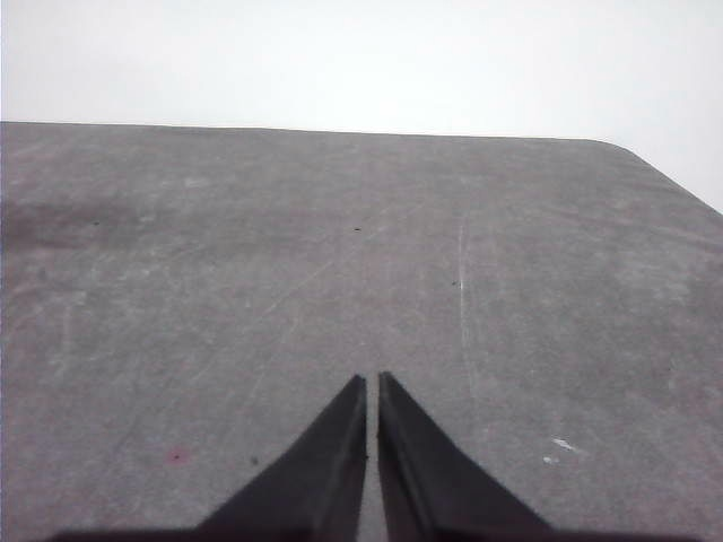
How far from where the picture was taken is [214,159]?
0.590 metres

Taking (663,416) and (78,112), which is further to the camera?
(78,112)

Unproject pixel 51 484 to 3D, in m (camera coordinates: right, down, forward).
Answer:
(-0.144, 0.097, 0.230)

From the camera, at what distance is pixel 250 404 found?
27.6 centimetres

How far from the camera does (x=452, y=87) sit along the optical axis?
2.208ft

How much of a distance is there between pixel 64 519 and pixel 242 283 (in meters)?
0.189

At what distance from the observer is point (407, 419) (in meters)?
0.100

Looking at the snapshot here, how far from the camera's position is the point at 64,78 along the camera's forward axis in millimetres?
652

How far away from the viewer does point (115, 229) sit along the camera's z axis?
0.436 meters

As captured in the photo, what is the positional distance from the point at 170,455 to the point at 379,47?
0.552 meters

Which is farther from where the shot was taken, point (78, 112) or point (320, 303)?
point (78, 112)

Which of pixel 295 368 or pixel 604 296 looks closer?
pixel 295 368

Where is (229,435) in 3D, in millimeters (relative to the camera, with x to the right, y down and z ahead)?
(-71, 84, 259)

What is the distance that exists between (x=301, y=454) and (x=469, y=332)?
0.265m

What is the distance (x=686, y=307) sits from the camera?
37.8cm

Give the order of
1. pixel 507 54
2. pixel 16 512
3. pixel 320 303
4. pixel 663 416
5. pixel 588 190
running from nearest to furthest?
pixel 16 512
pixel 663 416
pixel 320 303
pixel 588 190
pixel 507 54

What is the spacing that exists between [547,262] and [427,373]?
178 millimetres

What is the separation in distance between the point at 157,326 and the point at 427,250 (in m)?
0.218

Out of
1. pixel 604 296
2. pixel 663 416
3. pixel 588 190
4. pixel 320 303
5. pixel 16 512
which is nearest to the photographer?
pixel 16 512

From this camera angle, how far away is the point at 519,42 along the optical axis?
2.118ft

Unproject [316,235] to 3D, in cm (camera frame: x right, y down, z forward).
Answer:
(-4.8, -3.0, 44.6)

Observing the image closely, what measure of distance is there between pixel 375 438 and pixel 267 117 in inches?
21.01

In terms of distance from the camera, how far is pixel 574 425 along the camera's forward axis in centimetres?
27.6
